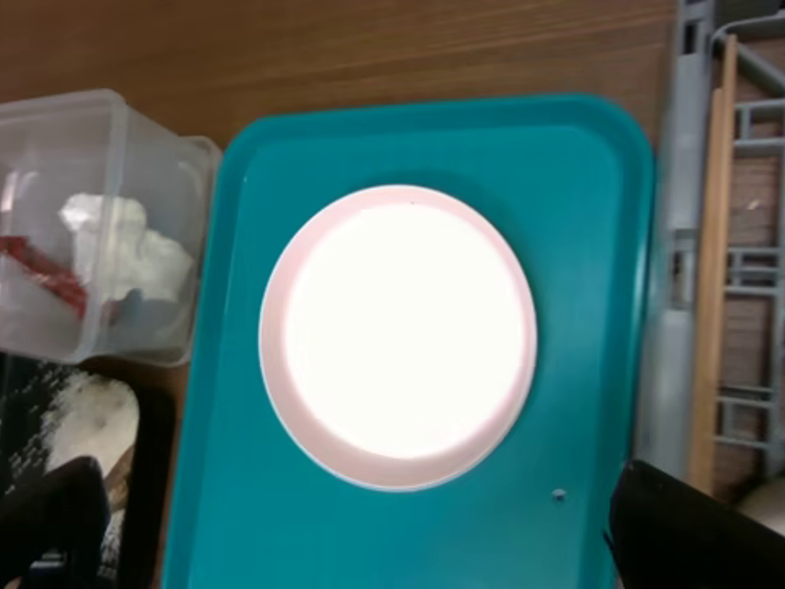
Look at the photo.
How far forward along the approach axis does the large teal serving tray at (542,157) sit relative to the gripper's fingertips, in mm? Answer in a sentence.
The along-axis distance from the fingertips to the large teal serving tray at (542,157) works out to 249 mm.
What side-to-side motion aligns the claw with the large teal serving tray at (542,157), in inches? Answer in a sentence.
The left-right offset of the large teal serving tray at (542,157) with respect to the end effector is 4.3 in right.
